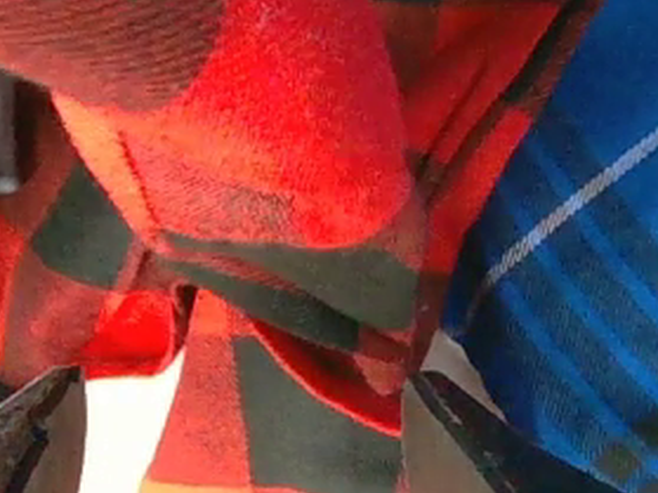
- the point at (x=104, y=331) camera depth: 0.23 m
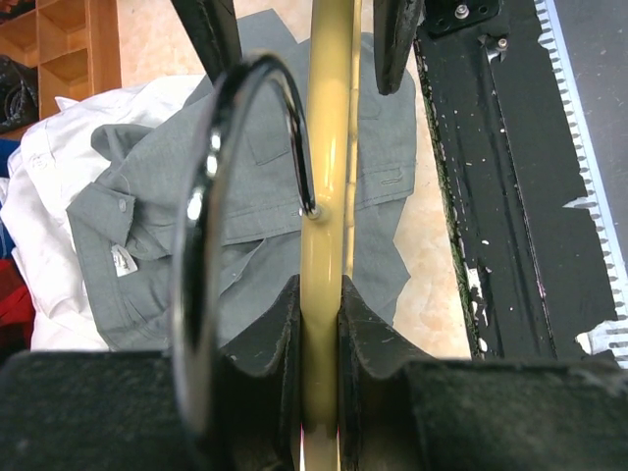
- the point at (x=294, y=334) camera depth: 0.09 m
